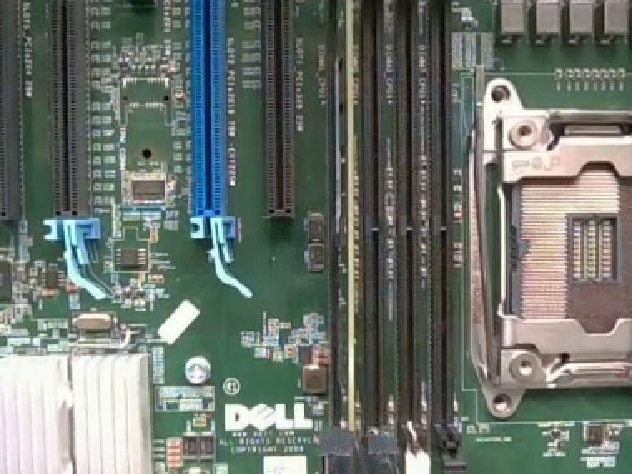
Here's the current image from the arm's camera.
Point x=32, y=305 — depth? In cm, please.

19.8cm.

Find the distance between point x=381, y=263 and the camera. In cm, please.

19.8cm.

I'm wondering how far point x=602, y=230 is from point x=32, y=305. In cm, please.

17.5cm.

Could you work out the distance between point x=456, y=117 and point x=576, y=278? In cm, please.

6.1cm.

